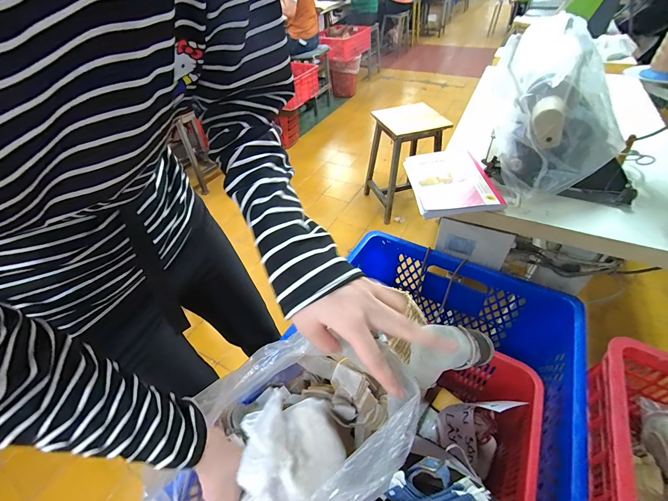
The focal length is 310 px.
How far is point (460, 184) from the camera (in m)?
0.718
